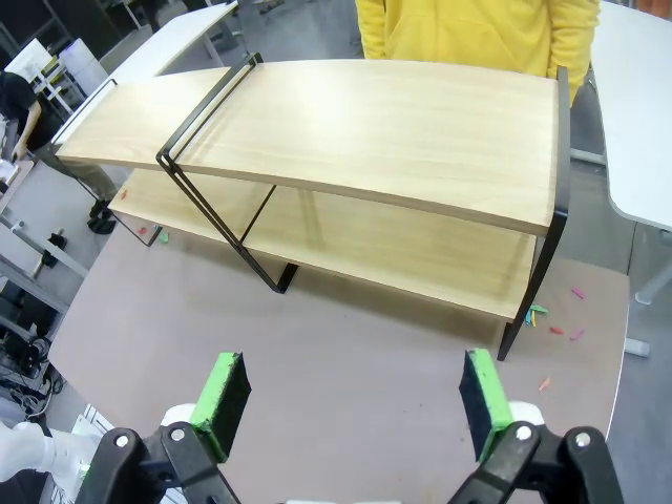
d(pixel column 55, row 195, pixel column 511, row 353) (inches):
143
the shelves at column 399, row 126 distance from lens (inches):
13
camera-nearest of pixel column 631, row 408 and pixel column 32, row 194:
pixel column 631, row 408
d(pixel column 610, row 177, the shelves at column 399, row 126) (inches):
22
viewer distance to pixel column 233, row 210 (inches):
26
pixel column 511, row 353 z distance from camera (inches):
20
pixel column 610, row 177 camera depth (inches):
24
